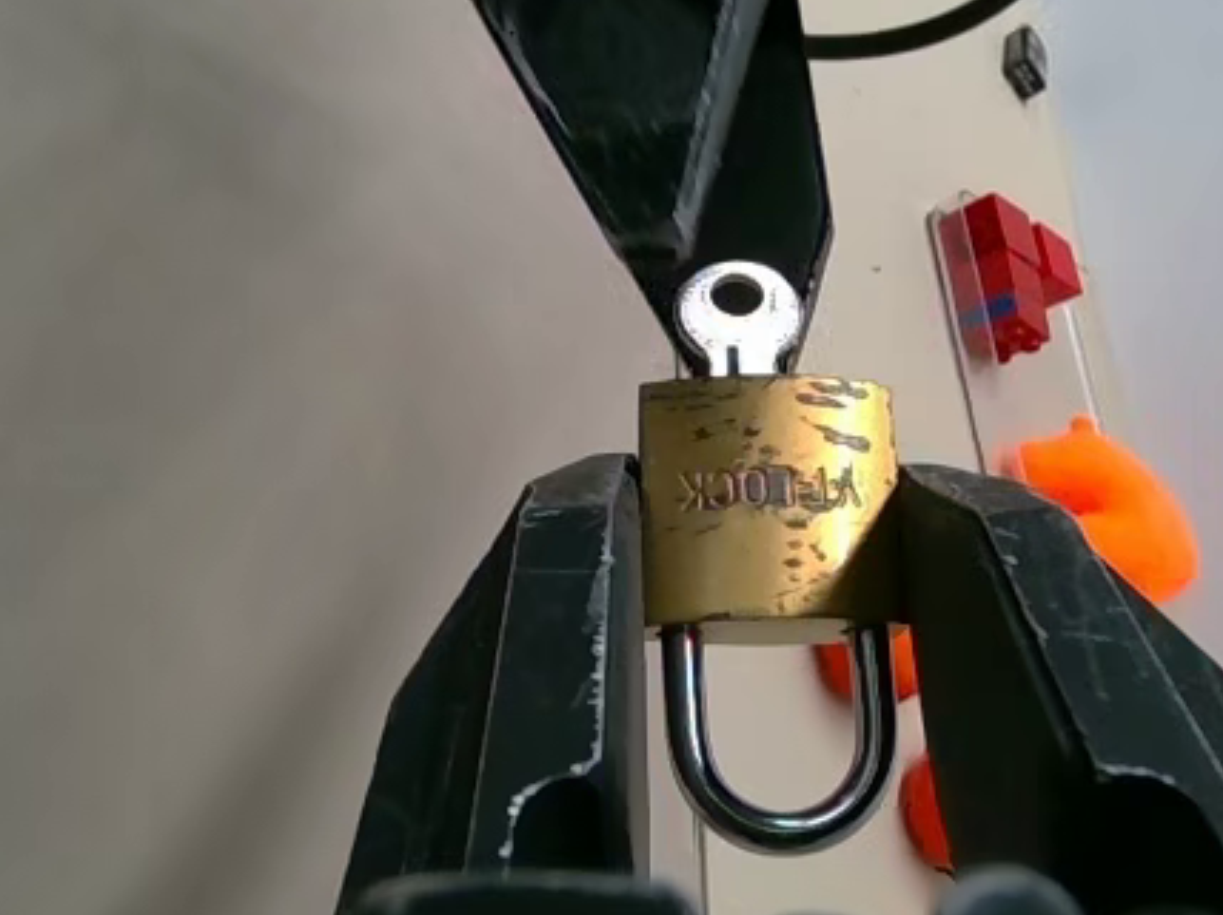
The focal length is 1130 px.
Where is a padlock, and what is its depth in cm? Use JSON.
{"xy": [768, 471], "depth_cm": 10.1}
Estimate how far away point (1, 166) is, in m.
0.21
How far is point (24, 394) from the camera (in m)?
0.20
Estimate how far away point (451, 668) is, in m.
0.07
